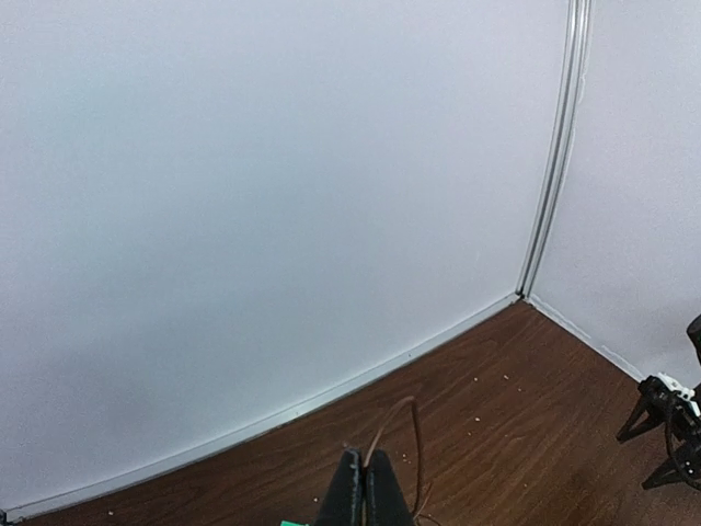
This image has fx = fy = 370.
Input: Length of the straight line joining the spot at pixel [398, 438] and the spot at pixel [93, 347]?
(A) 70 cm
(B) 44 cm
Output: (B) 44 cm
Input: Length of the straight line joining the spot at pixel [483, 455] and the spot at pixel [265, 323]?
(A) 53 cm
(B) 37 cm
Output: (B) 37 cm
Input: Length of the straight line joining the spot at pixel [612, 231] and the spot at pixel [477, 155]?
(A) 34 cm
(B) 16 cm
(C) 23 cm
Output: (A) 34 cm
Input: depth of the spot at pixel [93, 347]
(A) 65 cm
(B) 34 cm
(C) 124 cm
Output: (B) 34 cm
Input: What's the z-distance of the spot at pixel [398, 438] from the camera?
(A) 52 cm
(B) 75 cm
Output: (A) 52 cm
Input: Give me the depth of the spot at pixel [287, 492].
(A) 93 cm
(B) 135 cm
(C) 64 cm
(D) 44 cm
Output: (D) 44 cm
